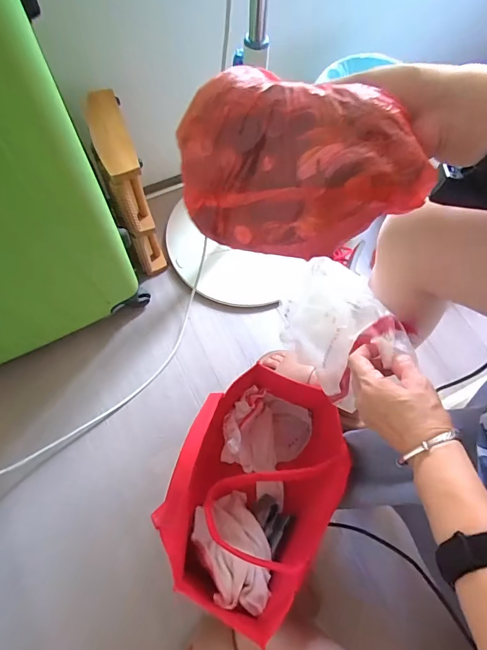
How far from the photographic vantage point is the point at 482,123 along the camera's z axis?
26.0 cm

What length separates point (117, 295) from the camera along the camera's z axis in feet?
2.401

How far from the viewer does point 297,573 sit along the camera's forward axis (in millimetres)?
476

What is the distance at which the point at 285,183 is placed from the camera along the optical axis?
0.250 m

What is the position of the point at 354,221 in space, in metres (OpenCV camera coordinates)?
(0.076, -0.070, 0.257)

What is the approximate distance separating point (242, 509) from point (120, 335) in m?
0.419

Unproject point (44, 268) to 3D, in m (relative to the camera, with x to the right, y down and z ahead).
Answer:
(-0.302, -0.086, 0.574)

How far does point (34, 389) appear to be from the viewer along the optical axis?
0.721m

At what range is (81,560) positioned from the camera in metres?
0.698

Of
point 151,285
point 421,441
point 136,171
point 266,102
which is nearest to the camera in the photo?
point 266,102

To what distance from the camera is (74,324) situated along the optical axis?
2.352 feet

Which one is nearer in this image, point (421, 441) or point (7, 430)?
point (421, 441)

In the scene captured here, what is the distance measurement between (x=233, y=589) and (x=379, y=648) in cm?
28.1

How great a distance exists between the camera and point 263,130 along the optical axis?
24.0cm

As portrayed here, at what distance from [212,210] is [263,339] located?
0.572 metres

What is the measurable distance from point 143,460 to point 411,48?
1328 mm

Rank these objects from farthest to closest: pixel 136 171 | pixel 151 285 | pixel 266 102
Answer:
pixel 151 285 > pixel 136 171 > pixel 266 102

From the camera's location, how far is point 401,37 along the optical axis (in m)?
1.068

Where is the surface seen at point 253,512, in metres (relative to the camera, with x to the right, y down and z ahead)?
(0.017, 0.324, 0.651)

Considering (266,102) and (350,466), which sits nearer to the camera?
(266,102)

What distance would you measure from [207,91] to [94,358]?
2.101 ft

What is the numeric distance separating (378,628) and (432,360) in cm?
51.4
